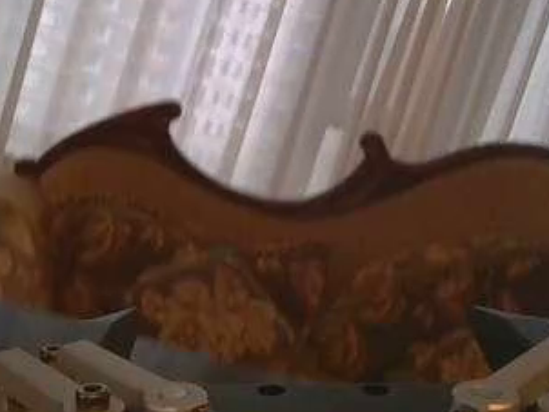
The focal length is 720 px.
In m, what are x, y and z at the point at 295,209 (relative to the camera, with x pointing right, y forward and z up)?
(0.056, 1.964, -0.007)

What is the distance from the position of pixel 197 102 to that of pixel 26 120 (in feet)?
1.936

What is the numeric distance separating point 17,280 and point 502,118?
6.131ft

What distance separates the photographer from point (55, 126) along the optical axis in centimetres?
244.6

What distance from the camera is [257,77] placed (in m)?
2.482

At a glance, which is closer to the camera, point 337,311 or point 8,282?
point 8,282

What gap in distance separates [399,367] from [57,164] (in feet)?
3.259

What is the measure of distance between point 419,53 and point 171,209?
119.1 cm

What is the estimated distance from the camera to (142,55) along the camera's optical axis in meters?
2.427

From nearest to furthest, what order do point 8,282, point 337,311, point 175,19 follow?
1. point 8,282
2. point 337,311
3. point 175,19

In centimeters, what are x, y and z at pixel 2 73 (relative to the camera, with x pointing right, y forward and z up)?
(-92.6, 239.8, 45.3)

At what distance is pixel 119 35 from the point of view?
240.3 cm

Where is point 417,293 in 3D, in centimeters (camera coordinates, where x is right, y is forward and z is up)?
(34.6, 176.5, -21.0)

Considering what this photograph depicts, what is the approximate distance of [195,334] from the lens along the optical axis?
1500 mm

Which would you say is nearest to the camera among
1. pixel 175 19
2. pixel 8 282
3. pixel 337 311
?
pixel 8 282

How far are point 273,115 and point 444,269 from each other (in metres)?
0.964

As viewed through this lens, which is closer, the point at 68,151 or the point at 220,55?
the point at 68,151

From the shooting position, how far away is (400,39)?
2.506 m

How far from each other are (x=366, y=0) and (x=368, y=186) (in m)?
0.809

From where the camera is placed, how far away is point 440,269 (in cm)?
179.7

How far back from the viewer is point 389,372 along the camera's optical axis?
1.693 m

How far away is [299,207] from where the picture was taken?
1.969 metres

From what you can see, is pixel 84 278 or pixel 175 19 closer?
pixel 84 278
